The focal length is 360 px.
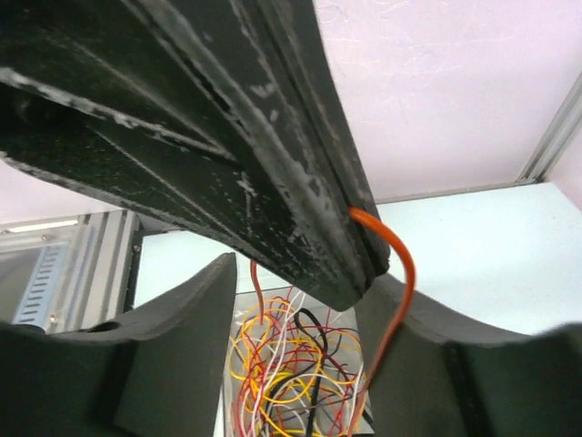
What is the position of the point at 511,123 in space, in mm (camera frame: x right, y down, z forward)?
(347, -156, 564)

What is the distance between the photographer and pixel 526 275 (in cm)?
49.5

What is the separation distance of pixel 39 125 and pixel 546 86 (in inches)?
25.46

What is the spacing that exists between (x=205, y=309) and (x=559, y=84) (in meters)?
0.64

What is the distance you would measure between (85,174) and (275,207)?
0.04 metres

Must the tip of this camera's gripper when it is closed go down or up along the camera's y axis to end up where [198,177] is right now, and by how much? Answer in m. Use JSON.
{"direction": "up", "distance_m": 0.025}

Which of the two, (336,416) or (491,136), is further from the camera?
(491,136)

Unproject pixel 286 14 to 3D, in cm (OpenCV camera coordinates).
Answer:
(-0.1, -3.0, 5.1)

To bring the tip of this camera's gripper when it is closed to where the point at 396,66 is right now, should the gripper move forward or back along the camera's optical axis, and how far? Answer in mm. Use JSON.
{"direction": "forward", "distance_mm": 317}

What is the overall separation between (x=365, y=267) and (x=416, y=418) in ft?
0.10

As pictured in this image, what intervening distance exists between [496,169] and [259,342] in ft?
1.70

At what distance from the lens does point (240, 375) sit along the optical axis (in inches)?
3.67

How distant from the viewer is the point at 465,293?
0.48 m

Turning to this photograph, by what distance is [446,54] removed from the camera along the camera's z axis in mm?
465

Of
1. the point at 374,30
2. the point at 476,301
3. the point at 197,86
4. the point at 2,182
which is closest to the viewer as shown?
the point at 197,86

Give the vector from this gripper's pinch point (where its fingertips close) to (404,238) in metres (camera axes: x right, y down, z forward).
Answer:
(0.168, 0.009, 0.394)

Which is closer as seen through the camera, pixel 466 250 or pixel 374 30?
pixel 374 30

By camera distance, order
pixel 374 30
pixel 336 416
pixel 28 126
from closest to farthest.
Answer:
pixel 28 126
pixel 336 416
pixel 374 30

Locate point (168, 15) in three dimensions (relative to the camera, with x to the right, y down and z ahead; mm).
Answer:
(-15, -25, 43)

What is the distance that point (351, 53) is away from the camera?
44.6 centimetres

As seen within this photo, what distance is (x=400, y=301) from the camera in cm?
8.4

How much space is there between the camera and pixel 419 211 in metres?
0.58

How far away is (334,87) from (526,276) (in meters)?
0.55

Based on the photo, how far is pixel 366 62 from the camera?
45.8 centimetres

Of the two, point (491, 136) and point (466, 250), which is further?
point (491, 136)

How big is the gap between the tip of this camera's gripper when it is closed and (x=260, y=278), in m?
0.35

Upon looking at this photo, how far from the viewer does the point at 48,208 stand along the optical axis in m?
0.56
